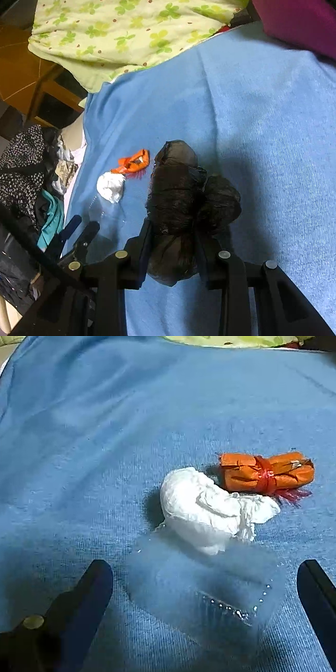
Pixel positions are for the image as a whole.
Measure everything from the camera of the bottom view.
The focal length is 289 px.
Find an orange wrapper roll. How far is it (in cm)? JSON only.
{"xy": [266, 473], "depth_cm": 20.6}
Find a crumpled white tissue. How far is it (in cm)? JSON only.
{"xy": [213, 508], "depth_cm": 16.8}
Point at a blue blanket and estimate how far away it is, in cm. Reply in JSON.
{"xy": [63, 447], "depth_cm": 25.9}
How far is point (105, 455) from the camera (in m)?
0.250
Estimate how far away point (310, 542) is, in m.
0.183
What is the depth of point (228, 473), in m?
0.211
